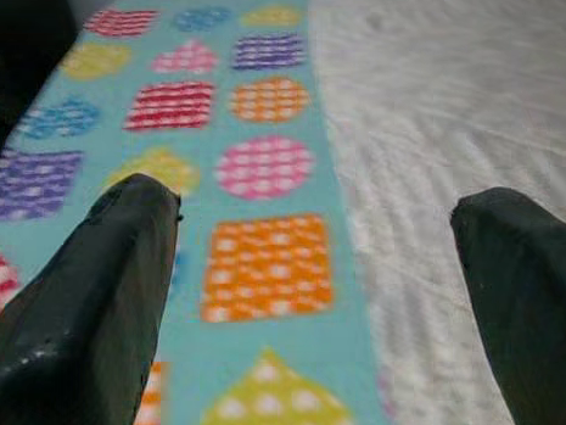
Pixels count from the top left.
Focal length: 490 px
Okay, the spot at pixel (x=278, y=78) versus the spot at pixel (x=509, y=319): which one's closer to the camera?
spot at pixel (x=509, y=319)
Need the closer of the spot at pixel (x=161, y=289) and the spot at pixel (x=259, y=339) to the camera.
spot at pixel (x=161, y=289)
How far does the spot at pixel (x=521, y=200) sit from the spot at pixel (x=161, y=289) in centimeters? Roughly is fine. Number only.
7
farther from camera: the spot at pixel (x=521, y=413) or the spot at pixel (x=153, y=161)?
spot at pixel (x=153, y=161)
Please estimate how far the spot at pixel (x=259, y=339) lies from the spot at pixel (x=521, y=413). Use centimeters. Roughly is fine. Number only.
41
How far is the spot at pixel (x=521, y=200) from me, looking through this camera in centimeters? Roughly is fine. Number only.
9
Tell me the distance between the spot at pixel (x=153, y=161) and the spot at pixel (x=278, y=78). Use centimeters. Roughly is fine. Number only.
27
